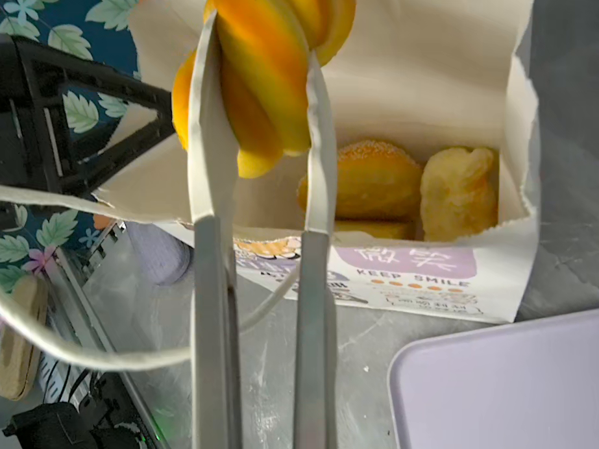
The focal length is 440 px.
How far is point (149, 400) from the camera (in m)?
0.53
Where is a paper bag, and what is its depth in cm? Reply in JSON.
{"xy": [422, 17], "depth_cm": 22.4}
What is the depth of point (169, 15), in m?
0.24
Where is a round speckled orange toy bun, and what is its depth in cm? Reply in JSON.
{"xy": [378, 172], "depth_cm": 34.4}
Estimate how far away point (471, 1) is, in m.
0.20
